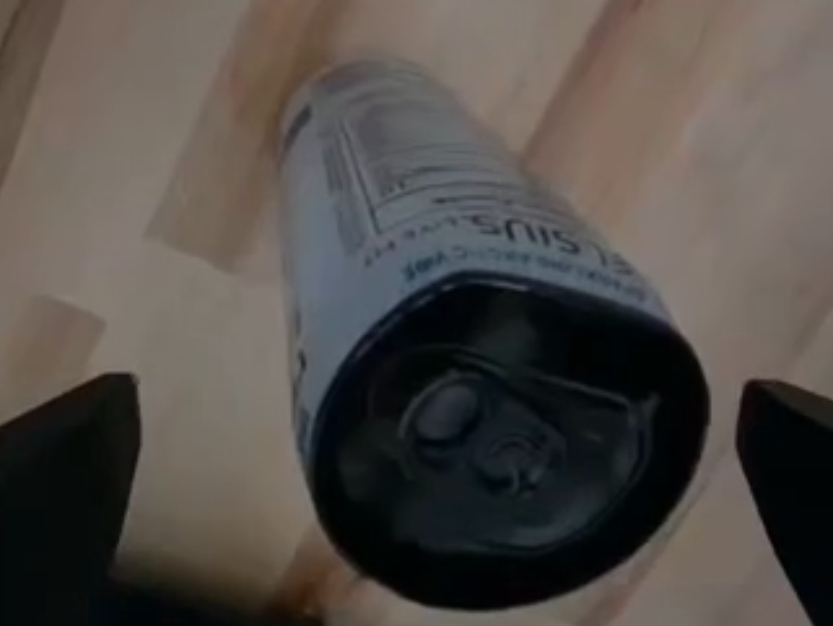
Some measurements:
### Sideways move to line up with the can located at (502, 385), please.
right: 0.2in

